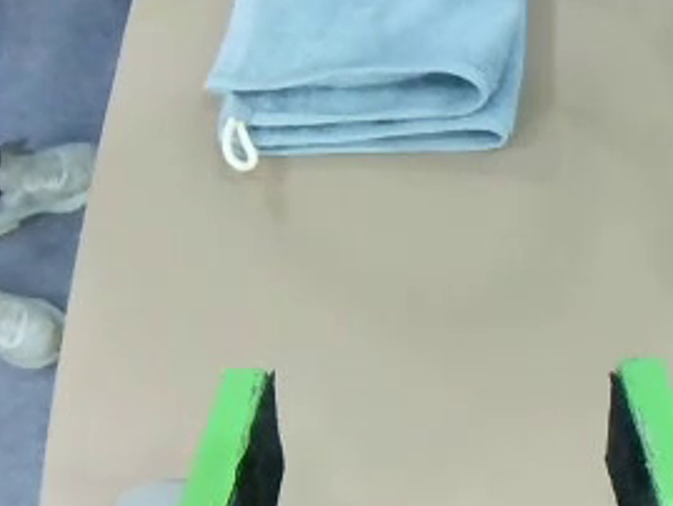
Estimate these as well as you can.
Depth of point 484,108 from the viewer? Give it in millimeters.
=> 482 millimeters.
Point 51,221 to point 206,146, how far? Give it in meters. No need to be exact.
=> 1.18 meters.
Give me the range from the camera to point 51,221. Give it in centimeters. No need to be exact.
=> 162 centimeters.
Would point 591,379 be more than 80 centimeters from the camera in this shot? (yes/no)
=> No.
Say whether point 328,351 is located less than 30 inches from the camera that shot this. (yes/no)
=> Yes.
